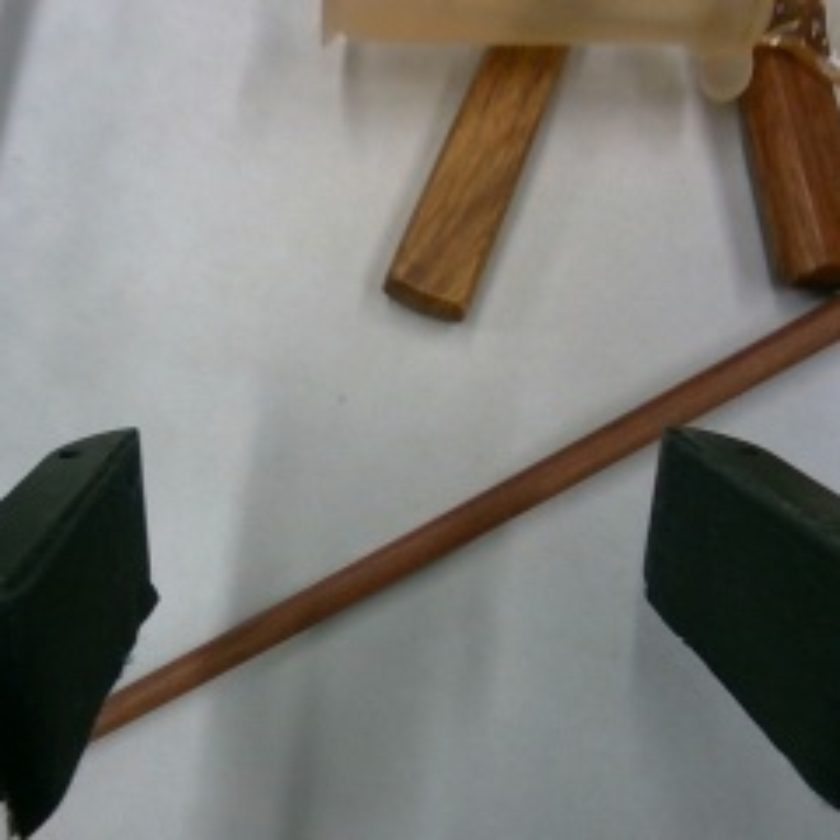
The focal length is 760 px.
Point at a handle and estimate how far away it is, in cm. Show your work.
Pixel: (435, 274)
Edges: (438, 157), (513, 187)
Apparent size = sqrt((513 - 438)^2 + (187 - 157)^2) = 81 px
Real size ≈ 1.5 cm
Distance from the camera = focal length * real size / apparent size = 760 * 1.5 / 81 = 14.1 cm
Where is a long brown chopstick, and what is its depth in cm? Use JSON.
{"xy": [407, 554], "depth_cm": 13.5}
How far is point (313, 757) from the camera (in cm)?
13.0
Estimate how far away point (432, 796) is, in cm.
12.9
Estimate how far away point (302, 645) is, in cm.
13.4
